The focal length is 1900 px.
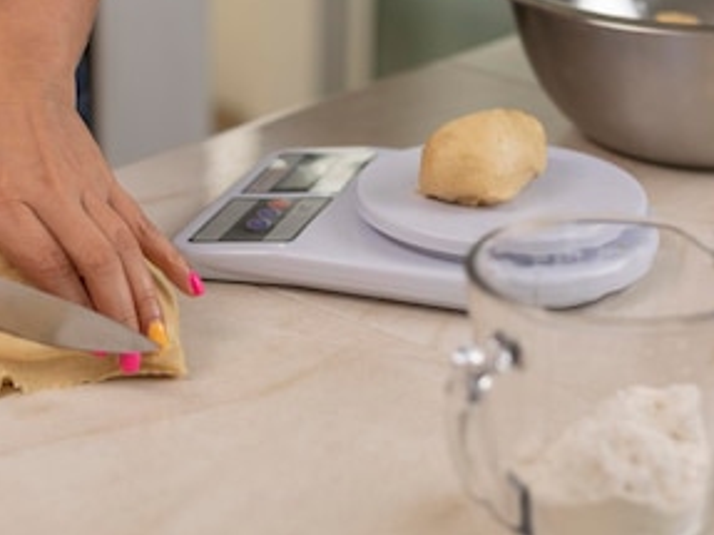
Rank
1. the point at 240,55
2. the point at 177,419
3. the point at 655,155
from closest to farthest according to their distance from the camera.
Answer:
the point at 177,419
the point at 655,155
the point at 240,55

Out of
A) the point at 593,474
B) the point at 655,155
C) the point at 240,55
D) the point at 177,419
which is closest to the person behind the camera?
the point at 593,474

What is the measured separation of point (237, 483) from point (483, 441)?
12 centimetres

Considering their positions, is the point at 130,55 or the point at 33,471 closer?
the point at 33,471

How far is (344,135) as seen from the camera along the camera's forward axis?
124 cm

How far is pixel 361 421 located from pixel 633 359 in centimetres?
16

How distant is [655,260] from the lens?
868 millimetres

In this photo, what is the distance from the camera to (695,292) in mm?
837

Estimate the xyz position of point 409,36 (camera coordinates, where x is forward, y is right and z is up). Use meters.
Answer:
(3.27, 0.09, 0.40)

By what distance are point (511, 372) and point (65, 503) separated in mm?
199

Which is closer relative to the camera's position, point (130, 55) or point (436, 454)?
point (436, 454)

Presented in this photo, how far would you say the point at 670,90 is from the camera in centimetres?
113

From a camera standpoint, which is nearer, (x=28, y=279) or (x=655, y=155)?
(x=28, y=279)

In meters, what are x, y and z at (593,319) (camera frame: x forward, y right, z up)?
(0.74, 0.09, -0.02)

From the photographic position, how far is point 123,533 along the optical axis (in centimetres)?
78

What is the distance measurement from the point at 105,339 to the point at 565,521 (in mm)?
247

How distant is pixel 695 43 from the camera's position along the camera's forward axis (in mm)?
1113

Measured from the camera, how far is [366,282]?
989 millimetres

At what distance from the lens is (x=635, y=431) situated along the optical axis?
29.2 inches

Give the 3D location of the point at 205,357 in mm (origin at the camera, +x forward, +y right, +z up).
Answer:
(935, -75, -44)

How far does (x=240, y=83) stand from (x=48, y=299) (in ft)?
8.33

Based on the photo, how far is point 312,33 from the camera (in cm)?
329

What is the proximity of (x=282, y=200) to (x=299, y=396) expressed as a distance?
0.68 ft
